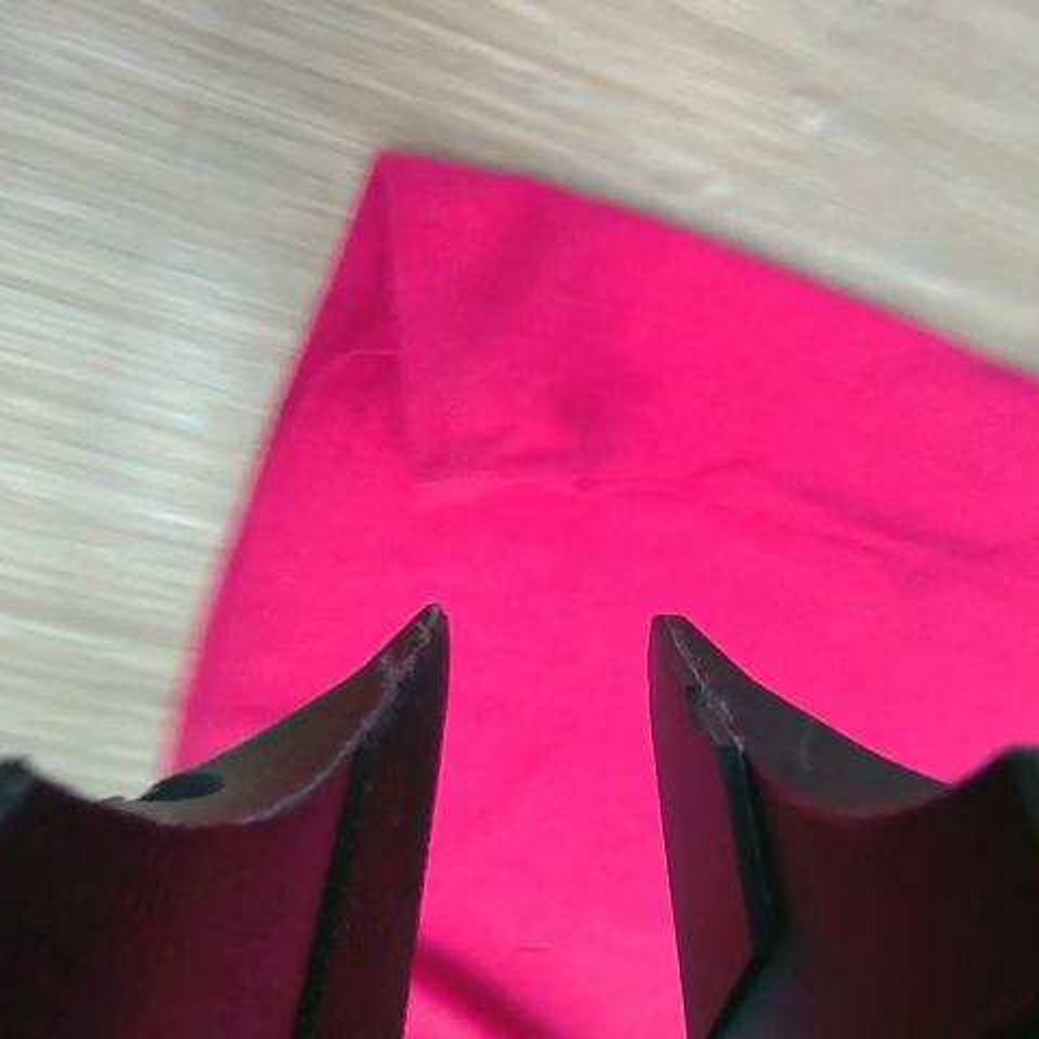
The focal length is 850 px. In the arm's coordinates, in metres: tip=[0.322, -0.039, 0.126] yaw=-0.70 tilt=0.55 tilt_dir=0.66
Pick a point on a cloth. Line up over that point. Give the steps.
Cloth: pixel (568, 421)
Spot straight below the gripper: (509, 462)
Gap right in the picture ~ 0.017 m
Gap up in the picture ~ 0.013 m
Picture right, in the arm's axes = (cos(yaw), sin(yaw)) = (cos(-0.70), sin(-0.70)) = (0.765, -0.644)
Picture up, in the arm's axes = (-sin(yaw), cos(yaw)) = (0.644, 0.765)
Move = gap right * picture right + gap up * picture up = 0.017 * (0.765, -0.644) + 0.013 * (0.644, 0.765) = (0.021, -0.001) m
Goal = tip + move = (0.322, -0.039) + (0.021, -0.001) = (0.343, -0.040) m
Length of the move = sqrt(0.021**2 + (-0.001)**2) = 0.021 m
Lined up already (within 0.02 m)? 0.021 >= 0.02, so no
